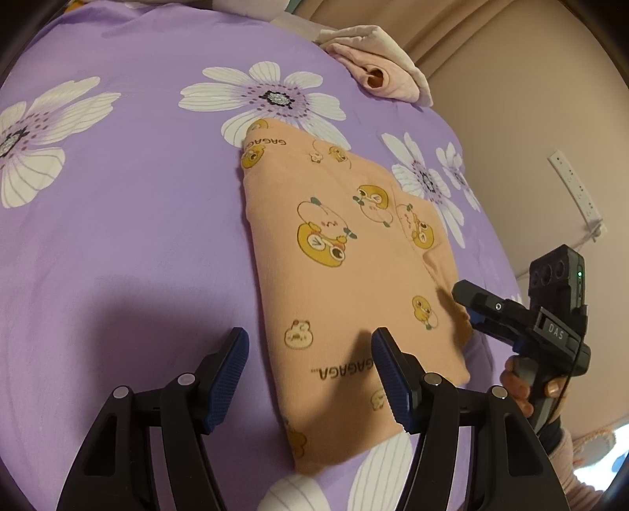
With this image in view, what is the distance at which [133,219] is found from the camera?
0.111 meters

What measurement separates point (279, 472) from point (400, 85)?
2.004 ft

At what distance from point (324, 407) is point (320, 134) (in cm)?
28.4

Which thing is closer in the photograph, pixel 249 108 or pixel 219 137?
pixel 219 137

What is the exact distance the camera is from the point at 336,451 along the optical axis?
0.317 ft

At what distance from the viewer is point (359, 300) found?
131mm

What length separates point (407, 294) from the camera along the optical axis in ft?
0.517

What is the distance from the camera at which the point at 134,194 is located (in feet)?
0.384

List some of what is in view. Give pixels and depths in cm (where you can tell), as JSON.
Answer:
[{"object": "purple flowered bedspread", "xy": [117, 236], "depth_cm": 10.2}, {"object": "folded pink garment", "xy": [377, 74], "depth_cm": 35.5}, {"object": "peach garment", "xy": [346, 282], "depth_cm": 13.2}, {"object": "socket strip", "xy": [574, 192]}]

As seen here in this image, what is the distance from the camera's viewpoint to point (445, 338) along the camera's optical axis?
0.161 m

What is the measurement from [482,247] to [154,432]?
556mm

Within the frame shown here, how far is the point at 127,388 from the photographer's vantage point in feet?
0.198

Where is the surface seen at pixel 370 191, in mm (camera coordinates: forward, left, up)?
(212, -52, 73)

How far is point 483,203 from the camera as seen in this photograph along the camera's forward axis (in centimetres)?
89.6

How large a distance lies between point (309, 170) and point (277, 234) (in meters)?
0.067

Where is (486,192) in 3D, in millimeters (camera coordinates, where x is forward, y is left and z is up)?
(877, -801, 363)

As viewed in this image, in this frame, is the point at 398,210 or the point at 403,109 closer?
the point at 398,210
